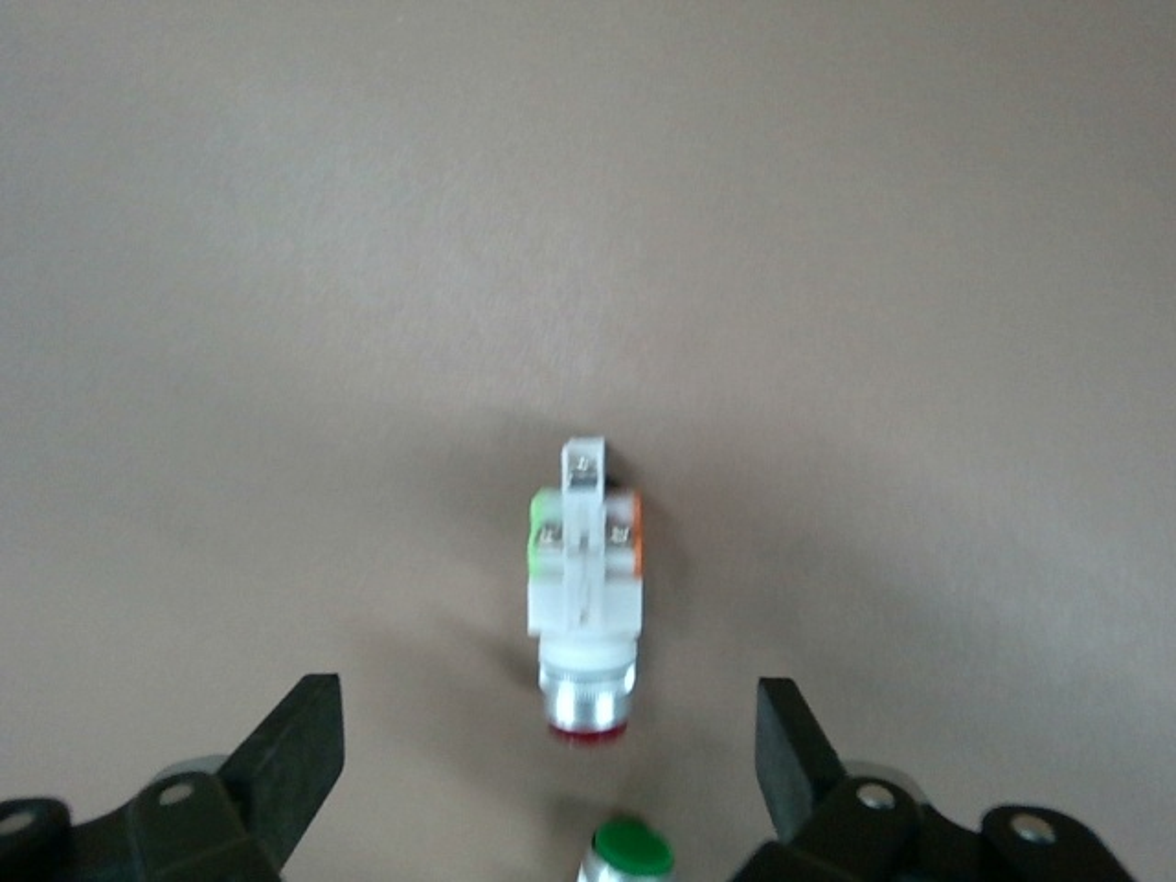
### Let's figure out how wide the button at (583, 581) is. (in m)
0.031m

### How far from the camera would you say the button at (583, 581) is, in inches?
7.5in

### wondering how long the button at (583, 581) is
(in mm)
84mm

